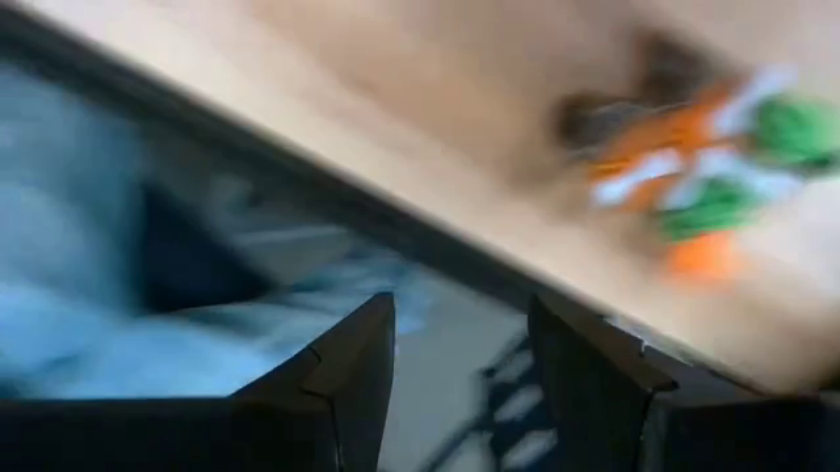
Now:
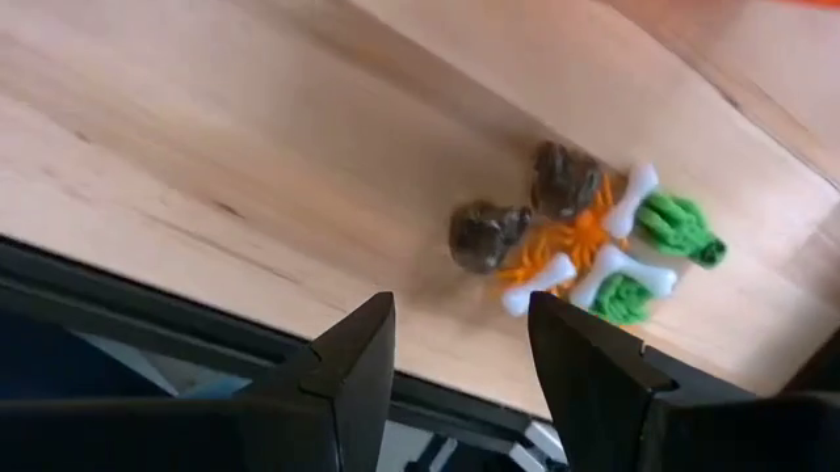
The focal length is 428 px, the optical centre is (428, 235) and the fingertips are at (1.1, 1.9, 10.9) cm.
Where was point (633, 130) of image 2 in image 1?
[767, 27]
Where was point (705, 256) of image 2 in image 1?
[818, 164]
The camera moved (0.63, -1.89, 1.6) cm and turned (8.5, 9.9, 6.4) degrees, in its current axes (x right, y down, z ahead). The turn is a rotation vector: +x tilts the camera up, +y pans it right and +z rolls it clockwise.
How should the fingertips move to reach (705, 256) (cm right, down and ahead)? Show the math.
Same point in image 1: (818, 164)
Lens distortion: small
With the camera's turn undone = (818, 164) rotated by (-8.5, -9.9, -6.4) degrees = (690, 200)
Parallax in y = 200 - 256 = -56 px
Pixels from centre = 200 - 235 = -35 px
Depth = (focal length × move down - pixels from centre × move ahead) / parallax = (428 × (-1.89) - (-35) × 1.6) / (-56) = (-808.92 - (-56)) / (-56) = -752.92 / (-56) = 13.4 cm
Right of the camera = (x - centre x) × depth / focal length = (705 - 428) × 13.4 / 428 = 8.7 cm
Down from the camera = (y - centre y) × depth / focal length = (256 - 235) × 13.4 / 428 = 0.7 cm
From the fingertips = (right, down, depth) - fingertips = (8.7, 0.7, 13.4) - (1.1, 1.9, 10.9) = (7.6, -1.2, 2.5) cm
If I closed now, would that point be between the fingertips? no
